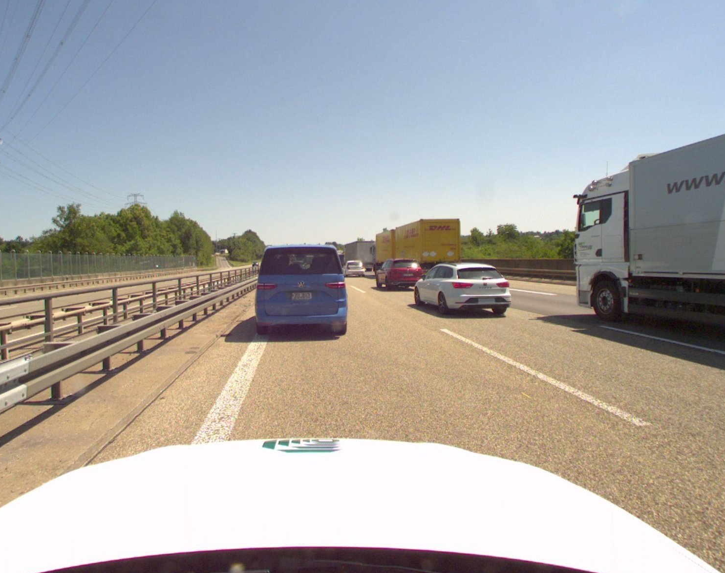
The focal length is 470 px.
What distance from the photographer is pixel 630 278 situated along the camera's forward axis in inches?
456

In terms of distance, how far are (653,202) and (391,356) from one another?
276 inches

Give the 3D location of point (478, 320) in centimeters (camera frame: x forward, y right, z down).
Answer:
(1212, 268, 80)

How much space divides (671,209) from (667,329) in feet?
8.07

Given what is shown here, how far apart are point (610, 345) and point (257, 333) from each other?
256 inches

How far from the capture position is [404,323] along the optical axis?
11.4 meters

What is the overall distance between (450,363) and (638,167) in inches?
277

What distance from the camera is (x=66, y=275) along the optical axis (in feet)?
147

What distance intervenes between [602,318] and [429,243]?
1842 centimetres

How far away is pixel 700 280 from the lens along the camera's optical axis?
10.7 metres

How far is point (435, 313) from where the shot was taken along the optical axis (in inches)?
543

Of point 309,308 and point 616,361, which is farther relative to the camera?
point 309,308

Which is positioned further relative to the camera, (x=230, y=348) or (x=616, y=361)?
(x=230, y=348)

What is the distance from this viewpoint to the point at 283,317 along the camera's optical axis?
9.11 meters

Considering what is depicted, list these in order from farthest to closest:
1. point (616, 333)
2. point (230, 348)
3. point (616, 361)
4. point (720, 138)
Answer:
point (616, 333), point (720, 138), point (230, 348), point (616, 361)

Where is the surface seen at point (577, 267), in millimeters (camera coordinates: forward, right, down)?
(13513, 5531, -530)

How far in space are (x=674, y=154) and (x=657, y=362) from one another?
483cm

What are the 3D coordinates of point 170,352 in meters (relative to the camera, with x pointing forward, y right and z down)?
(7.26, -3.11, 1.05)

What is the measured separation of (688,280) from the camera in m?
11.1

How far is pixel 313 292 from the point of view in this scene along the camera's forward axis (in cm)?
930

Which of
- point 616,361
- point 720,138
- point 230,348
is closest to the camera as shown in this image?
point 616,361

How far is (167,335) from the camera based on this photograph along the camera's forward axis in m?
8.74

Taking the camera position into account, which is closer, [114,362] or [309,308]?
[114,362]
